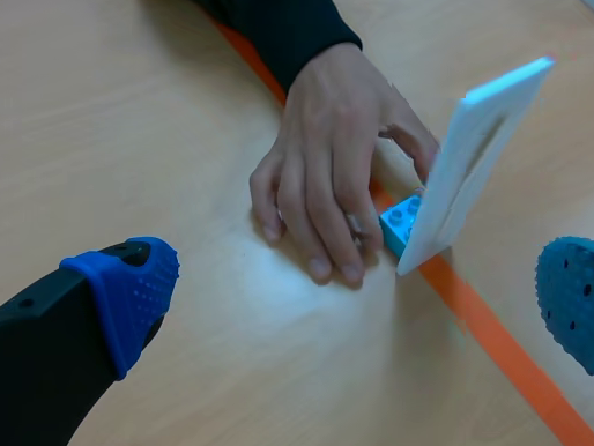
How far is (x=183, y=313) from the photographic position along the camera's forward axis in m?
0.265

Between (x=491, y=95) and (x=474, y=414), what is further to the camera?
(x=474, y=414)

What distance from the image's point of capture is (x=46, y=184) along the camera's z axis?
30.7cm

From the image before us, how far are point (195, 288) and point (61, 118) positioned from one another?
0.168 metres

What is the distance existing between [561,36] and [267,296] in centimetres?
34.7

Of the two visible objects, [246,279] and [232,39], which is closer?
[246,279]

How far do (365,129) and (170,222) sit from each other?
135mm

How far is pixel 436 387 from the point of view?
9.67 inches

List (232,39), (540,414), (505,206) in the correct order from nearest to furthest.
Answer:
1. (540,414)
2. (505,206)
3. (232,39)

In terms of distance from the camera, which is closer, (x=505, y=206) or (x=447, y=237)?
(x=447, y=237)

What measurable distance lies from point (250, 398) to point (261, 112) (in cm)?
20.0

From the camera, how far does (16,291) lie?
10.63 inches

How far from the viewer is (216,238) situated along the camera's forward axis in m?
0.289

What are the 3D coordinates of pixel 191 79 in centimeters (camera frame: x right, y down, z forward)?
(-8.0, -11.0, 35.5)

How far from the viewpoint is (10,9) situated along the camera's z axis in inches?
15.30

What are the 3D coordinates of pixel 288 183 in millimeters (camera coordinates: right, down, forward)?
(-5, -24, 274)

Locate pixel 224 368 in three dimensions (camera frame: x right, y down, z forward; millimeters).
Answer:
(-40, 80, 250)

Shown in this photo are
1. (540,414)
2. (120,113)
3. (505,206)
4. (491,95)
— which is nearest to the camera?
(491,95)

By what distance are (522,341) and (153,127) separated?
0.282 m

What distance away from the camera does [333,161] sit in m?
0.266

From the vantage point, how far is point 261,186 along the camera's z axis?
0.944 ft

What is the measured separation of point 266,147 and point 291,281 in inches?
4.06

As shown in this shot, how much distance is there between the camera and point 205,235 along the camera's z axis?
0.290 metres
